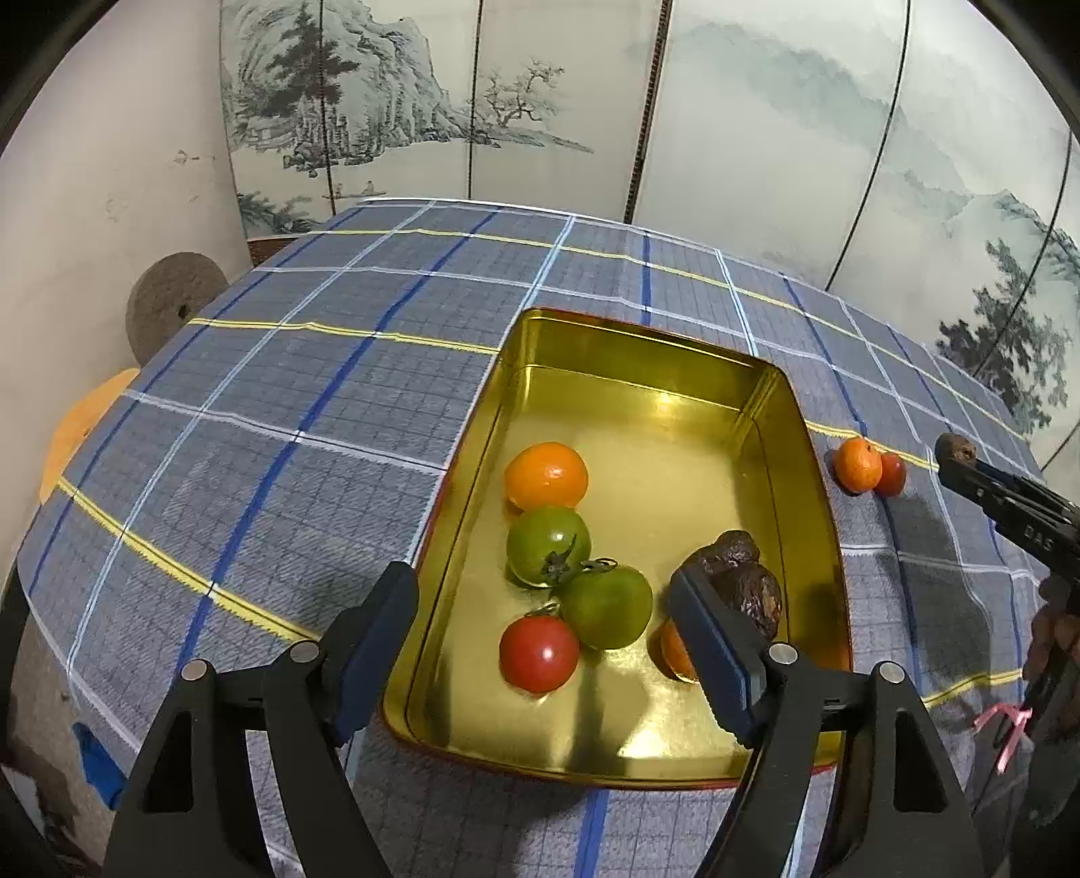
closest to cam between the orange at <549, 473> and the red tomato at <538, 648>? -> Looking at the orange at <549, 473> and the red tomato at <538, 648>, what sits nearer the lens is the red tomato.
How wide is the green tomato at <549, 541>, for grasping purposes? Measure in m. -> To grasp the green tomato at <549, 541>, the gripper must open about 0.035 meters.
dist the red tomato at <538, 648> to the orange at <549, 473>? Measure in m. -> Measured point to point, the red tomato at <538, 648> and the orange at <549, 473> are 0.079 meters apart.
